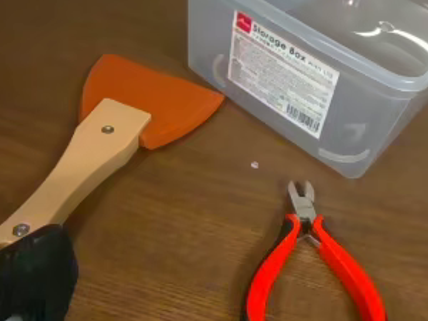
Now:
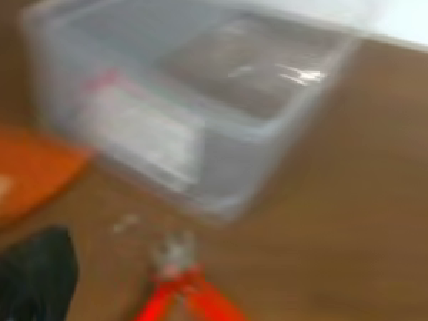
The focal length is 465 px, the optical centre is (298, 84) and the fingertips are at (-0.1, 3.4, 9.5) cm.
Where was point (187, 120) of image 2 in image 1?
[321, 71]
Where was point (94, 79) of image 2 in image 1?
[237, 21]
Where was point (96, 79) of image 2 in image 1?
[238, 21]
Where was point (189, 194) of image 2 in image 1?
[314, 146]
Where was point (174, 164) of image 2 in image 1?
[301, 115]
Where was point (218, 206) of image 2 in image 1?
[342, 160]
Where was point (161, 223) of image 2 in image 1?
[287, 170]
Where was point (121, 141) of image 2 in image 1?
[254, 88]
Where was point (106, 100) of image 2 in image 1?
[245, 44]
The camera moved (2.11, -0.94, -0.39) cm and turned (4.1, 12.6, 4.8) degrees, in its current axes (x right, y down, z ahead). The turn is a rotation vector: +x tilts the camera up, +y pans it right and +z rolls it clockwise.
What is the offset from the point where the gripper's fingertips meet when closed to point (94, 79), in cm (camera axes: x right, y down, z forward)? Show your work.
Same point in image 1: (237, 21)
Lens distortion: small
With the camera's turn undone = (237, 21) rotated by (-4.1, -12.6, -4.8) degrees = (125, 62)
Shift in x = 125 - 94 = 31 px
Pixels from centre = 125 - 298 = -173 px
Depth = (focal length * move right - pixels from centre * move ahead) / shift = (465 * 2.11 - (-173) * (-0.39)) / 31 = (981.15 - 67.47) / 31 = 913.68 / 31 = 29.5 cm
Right of the camera = (x - centre x) * depth / focal length = (94 - 298) * 29.5 / 465 = -12.9 cm
Down from the camera = (y - centre y) * depth / focal length = (79 - 84) * 29.5 / 465 = -0.3 cm
From the fingertips = (right, down, depth) - fingertips = (-12.9, -0.3, 29.5) - (-0.1, 3.4, 9.5) = (-12.8, -3.7, 20.0) cm
Is that point where the fingertips would close? no
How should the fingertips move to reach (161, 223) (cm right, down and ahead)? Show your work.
Same point in image 1: (287, 170)
Lens distortion: small
With the camera's turn undone = (287, 170) rotated by (-4.1, -12.6, -4.8) degrees = (191, 213)
Shift in x = 191 - 161 = 30 px
Pixels from centre = 191 - 298 = -107 px
Depth = (focal length * move right - pixels from centre * move ahead) / shift = (465 * 2.11 - (-107) * (-0.39)) / 30 = (981.15 - 41.73) / 30 = 939.42 / 30 = 31.3 cm
Right of the camera = (x - centre x) * depth / focal length = (161 - 298) * 31.3 / 465 = -9.2 cm
Down from the camera = (y - centre y) * depth / focal length = (223 - 84) * 31.3 / 465 = 9.4 cm
From the fingertips = (right, down, depth) - fingertips = (-9.2, 9.4, 31.3) - (-0.1, 3.4, 9.5) = (-9.1, 6.0, 21.8) cm
Is that point where the fingertips would close? no
